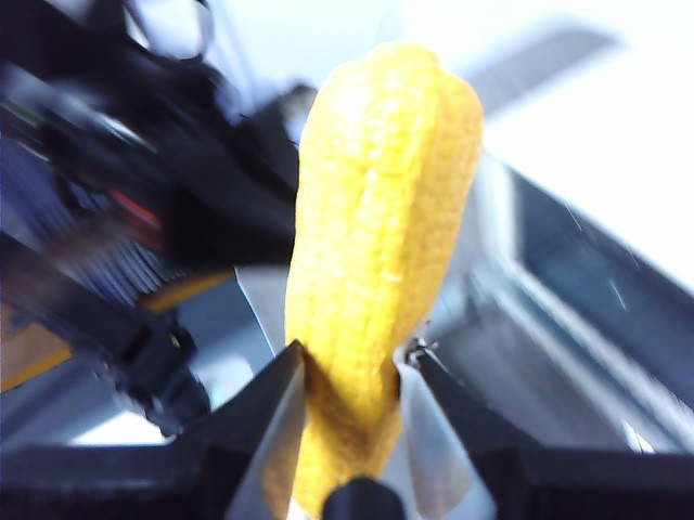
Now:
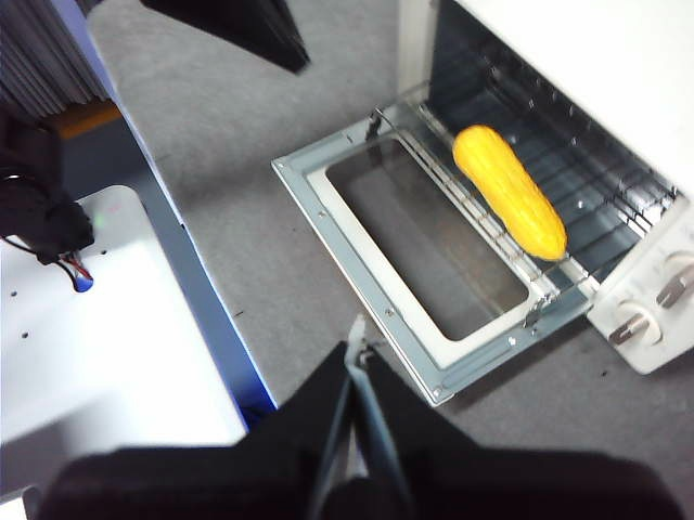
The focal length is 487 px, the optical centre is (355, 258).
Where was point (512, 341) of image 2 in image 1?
out of view
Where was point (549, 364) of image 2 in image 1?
out of view
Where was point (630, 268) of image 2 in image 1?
out of view
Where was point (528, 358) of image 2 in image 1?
out of view
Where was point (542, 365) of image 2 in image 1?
out of view
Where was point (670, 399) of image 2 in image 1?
out of view
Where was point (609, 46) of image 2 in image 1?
out of view
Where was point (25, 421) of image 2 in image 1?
out of view
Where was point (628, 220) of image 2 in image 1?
out of view
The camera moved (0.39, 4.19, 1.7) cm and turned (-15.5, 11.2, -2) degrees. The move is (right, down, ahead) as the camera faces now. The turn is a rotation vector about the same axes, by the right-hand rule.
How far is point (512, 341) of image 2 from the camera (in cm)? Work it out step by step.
In image 1: out of view, so can't triangulate
Depth by eye ≈ 40.5 cm
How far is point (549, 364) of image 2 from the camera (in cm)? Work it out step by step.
In image 1: out of view, so can't triangulate
Depth by eye ≈ 43.3 cm
